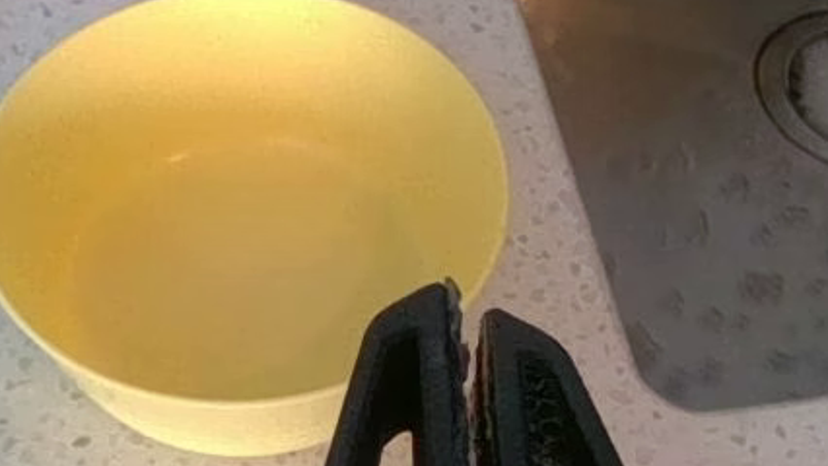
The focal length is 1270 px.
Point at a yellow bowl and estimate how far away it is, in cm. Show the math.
Location: (236, 167)
Endpoints: (62, 365), (407, 29)
Size in pixels = sqrt((407 - 62)^2 + (365 - 29)^2) = 482 px
Real size: about 11.9 cm
Depth = focal length * real size / size in pixels = 1270 * 11.9 / 482 = 31.4 cm
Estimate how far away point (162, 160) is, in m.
0.339
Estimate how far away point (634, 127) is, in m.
0.614
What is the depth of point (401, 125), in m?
0.320
